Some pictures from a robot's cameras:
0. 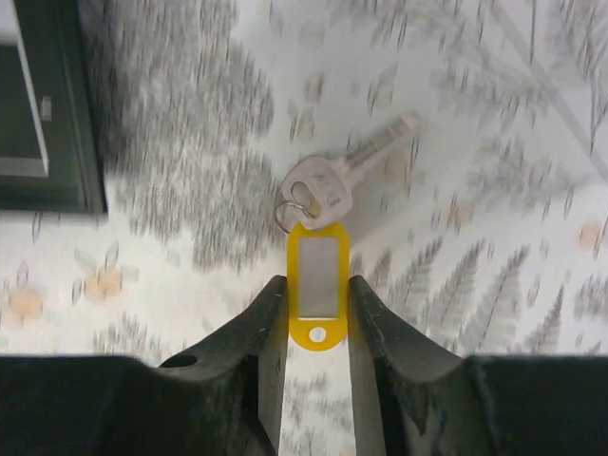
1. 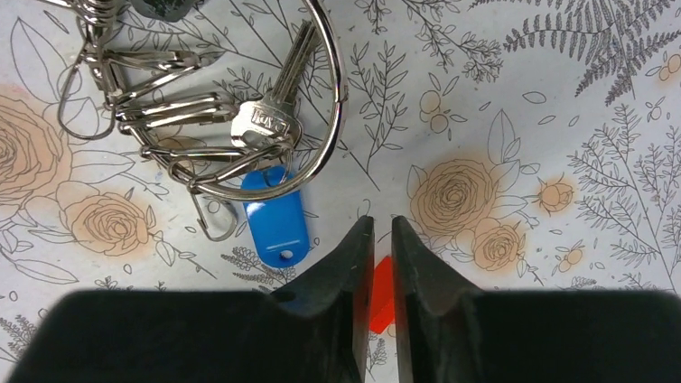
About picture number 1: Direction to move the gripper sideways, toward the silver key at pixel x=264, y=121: left.
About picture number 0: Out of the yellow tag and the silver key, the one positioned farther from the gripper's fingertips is the silver key.
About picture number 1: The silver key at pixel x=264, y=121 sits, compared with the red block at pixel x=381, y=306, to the left in the photo.
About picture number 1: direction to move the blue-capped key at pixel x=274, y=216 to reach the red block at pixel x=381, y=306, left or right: right
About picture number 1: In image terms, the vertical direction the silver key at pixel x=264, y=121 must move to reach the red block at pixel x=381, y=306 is down.
